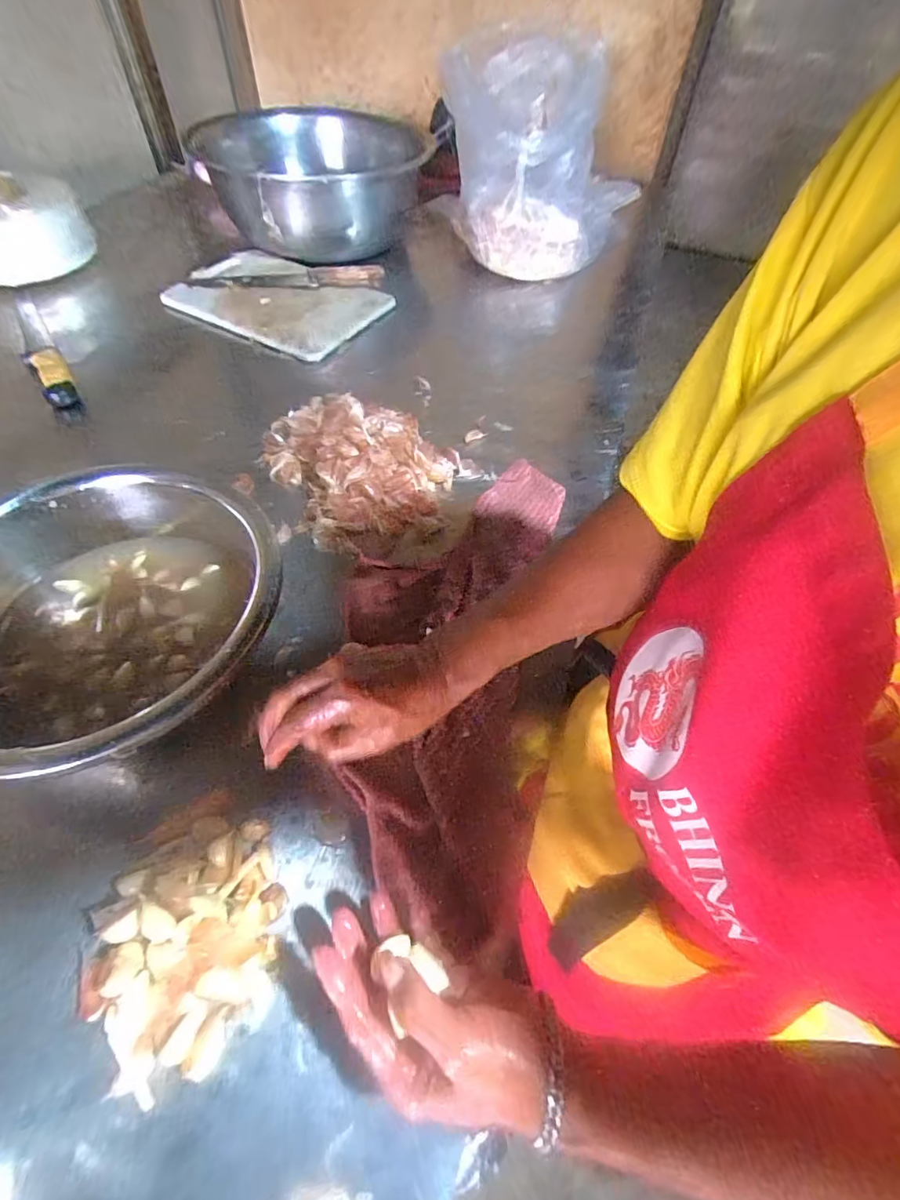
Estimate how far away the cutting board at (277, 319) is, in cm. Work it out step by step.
Edge pixels: (161, 301), (395, 306)
Physical span ≈ 41.1 cm
Apparent span = sqrt((395 - 161)^2 + (306 - 301)^2) = 234 px
Focal length ≈ 500 px
Depth = focal length * physical span / apparent span = 500 * 41.1 / 234 = 87.8 cm
